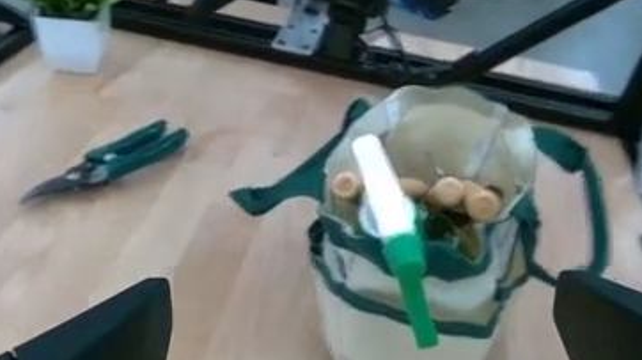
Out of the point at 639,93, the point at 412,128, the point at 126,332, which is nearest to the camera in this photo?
the point at 126,332

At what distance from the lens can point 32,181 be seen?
505 mm

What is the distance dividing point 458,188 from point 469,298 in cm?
6.4

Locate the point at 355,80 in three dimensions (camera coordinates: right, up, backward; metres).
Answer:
(0.043, 0.126, -0.735)

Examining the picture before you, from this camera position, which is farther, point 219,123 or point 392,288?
point 219,123

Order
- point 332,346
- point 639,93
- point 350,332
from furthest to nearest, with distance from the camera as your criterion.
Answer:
point 639,93
point 332,346
point 350,332

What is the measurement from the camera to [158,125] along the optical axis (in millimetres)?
573

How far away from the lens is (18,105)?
1.943ft

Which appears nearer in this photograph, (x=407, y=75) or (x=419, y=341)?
(x=419, y=341)

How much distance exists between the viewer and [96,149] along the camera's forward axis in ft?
1.75

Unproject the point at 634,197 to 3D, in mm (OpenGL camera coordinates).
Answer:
(334, -19, -620)

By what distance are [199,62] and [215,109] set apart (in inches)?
4.39

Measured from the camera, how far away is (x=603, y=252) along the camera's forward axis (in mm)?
391

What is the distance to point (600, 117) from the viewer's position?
28.46 inches

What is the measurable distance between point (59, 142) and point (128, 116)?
8.0 centimetres

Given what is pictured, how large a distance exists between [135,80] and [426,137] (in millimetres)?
385

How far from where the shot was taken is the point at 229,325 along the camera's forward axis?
415mm

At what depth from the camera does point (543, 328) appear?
45.4cm

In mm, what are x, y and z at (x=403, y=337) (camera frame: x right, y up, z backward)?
(45, -86, -312)

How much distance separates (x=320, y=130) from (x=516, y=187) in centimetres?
30.3

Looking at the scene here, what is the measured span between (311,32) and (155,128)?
0.29 metres

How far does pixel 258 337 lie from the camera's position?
16.12 inches

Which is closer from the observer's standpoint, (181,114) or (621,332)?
(621,332)
